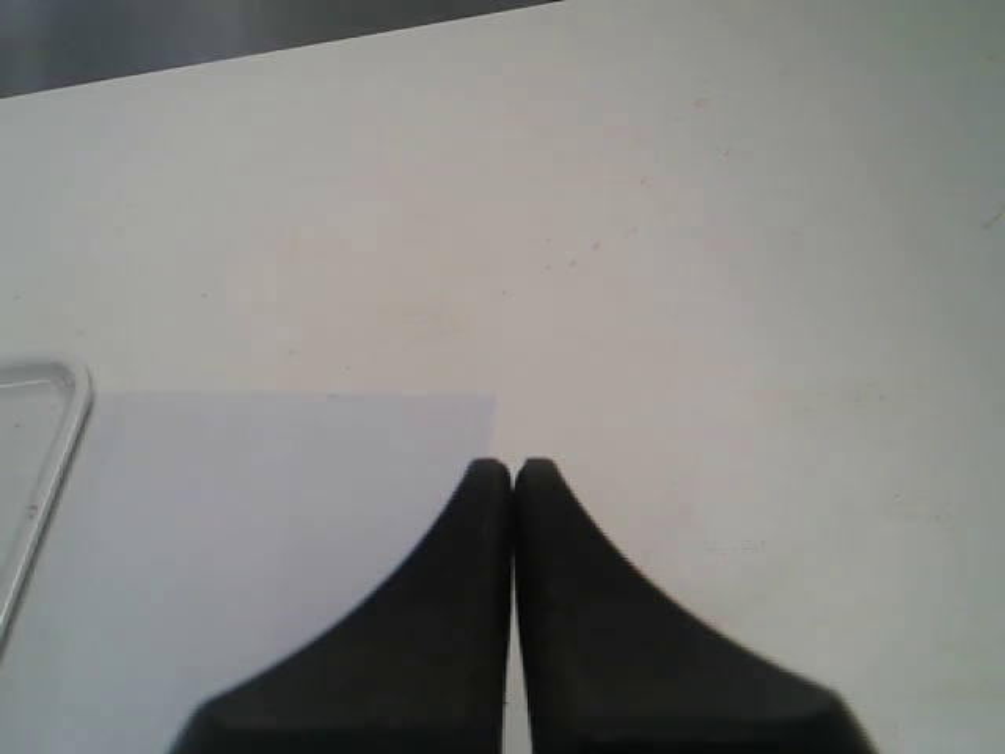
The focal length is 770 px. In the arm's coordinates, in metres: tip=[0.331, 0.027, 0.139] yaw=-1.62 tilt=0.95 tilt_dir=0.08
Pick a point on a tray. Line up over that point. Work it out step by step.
Tray: at (43, 388)
Spot straight below the gripper: (580, 712)
Offset right in the picture ≈ -0.244 m
Offset up in the picture ≈ 0.143 m
Picture right, in the arm's axes = (cos(yaw), sin(yaw)) = (cos(-1.62), sin(-1.62)) = (-0.049, -0.999)
Picture up, in the arm's axes = (-sin(yaw), cos(yaw)) = (0.999, -0.049)
Move = offset right × picture right + offset up × picture up = -0.244 × (-0.049, -0.999) + 0.143 × (0.999, -0.049) = (0.155, 0.237) m
New position = tip + move = (0.331, 0.027) + (0.155, 0.237) = (0.486, 0.264) m
Distance to move = √(0.155² + 0.237²) = 0.283 m
Lined up before moving (within 0.02 m)? 0.283 ≥ 0.02, so no
